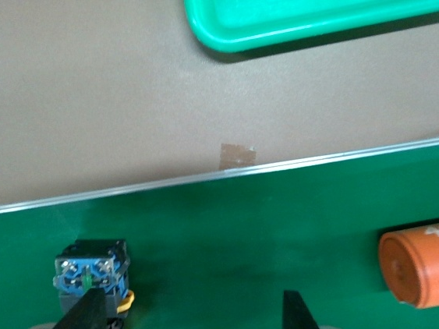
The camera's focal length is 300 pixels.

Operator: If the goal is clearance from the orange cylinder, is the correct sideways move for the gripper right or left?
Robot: left
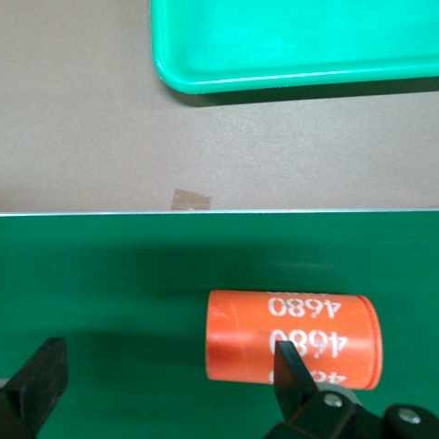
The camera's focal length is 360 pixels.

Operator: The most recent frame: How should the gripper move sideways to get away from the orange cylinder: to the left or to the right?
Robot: left
